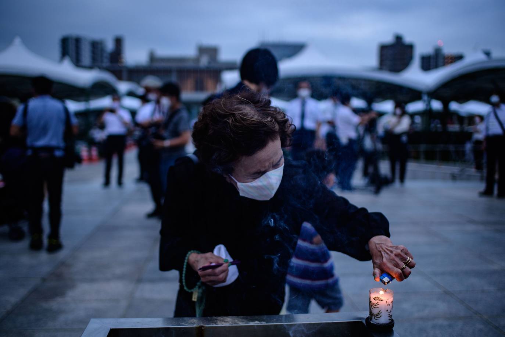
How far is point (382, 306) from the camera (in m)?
1.201
